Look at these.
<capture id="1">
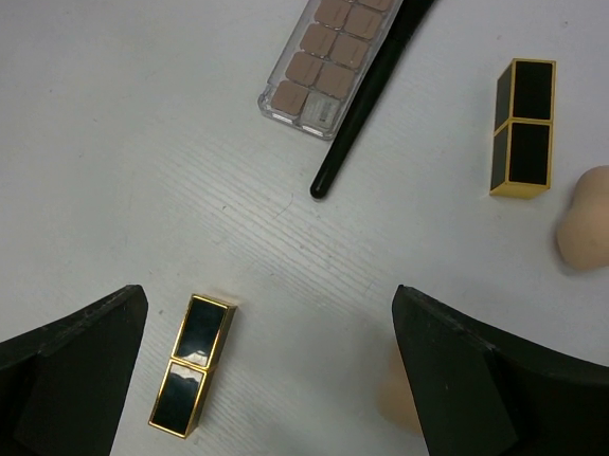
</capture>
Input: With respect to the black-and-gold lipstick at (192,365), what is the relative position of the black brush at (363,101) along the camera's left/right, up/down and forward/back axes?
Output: 3.8 in to the right, 5.9 in up and 1.0 in forward
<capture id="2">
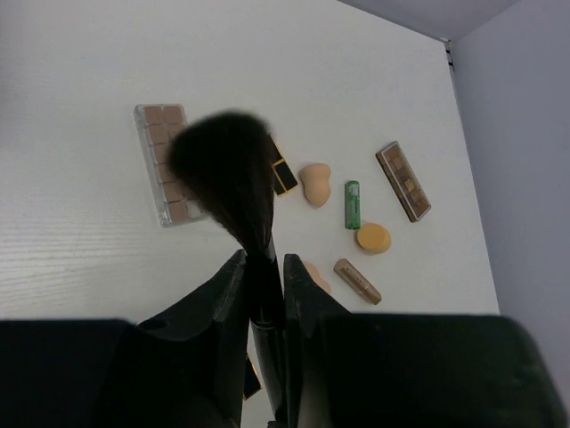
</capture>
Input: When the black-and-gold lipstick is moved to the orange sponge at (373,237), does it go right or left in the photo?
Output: right
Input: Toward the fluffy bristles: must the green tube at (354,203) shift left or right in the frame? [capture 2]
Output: left
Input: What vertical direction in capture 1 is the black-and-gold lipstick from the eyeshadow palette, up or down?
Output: down
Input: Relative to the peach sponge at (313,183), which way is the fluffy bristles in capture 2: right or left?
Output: left
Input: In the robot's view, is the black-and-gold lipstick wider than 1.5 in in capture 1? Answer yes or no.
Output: no
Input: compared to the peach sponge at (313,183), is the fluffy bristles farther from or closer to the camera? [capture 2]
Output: closer
